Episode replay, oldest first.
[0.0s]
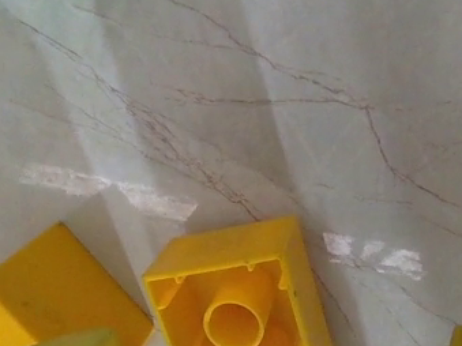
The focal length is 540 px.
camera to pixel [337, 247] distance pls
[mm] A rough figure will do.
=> Roughly 127 mm from the viewpoint.
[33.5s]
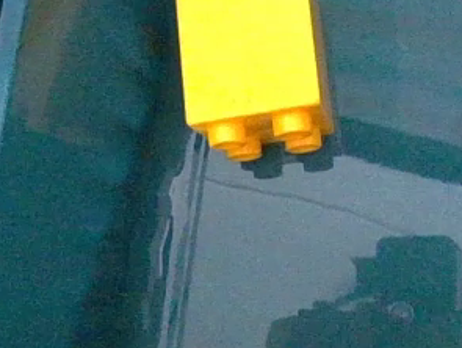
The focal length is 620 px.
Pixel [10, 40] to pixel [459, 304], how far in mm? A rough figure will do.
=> I get 121 mm.
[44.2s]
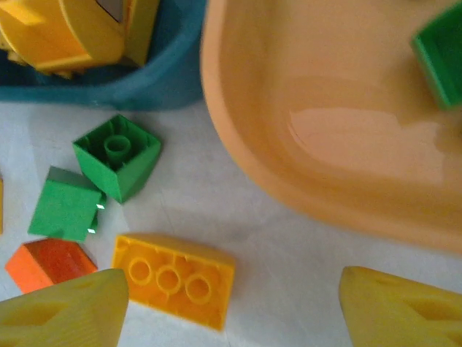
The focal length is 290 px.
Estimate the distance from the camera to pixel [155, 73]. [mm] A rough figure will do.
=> Pixel [155, 73] sits about 94 mm away.
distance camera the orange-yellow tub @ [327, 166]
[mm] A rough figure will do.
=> Close to 138 mm.
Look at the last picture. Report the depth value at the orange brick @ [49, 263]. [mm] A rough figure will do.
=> 152 mm from the camera.
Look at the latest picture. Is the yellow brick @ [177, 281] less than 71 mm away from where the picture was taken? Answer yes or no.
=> No
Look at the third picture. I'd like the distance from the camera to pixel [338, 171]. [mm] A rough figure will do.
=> Approximately 138 mm.
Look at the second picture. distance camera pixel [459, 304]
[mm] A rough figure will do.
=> Estimated at 153 mm.
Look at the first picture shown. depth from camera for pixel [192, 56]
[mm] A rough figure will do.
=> It's 121 mm away.
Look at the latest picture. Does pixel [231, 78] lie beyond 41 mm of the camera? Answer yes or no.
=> Yes
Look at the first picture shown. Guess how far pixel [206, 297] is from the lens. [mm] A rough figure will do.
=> It's about 128 mm away.
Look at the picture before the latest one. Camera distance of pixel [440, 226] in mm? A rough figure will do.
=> Approximately 157 mm.
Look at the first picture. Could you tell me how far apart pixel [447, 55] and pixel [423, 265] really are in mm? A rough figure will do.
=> Straight line: 49 mm.
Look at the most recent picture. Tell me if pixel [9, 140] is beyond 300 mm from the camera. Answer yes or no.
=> No
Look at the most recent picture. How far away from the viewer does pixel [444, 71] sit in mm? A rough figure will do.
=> Estimated at 111 mm.
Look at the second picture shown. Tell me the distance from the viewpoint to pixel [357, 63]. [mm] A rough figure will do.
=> Maybe 169 mm.
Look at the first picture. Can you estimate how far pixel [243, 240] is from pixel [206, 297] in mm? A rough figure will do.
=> approx 18 mm
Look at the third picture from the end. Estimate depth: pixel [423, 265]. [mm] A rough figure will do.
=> Its depth is about 124 mm.
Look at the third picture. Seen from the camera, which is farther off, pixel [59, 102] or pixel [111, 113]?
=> I'd go with pixel [111, 113].
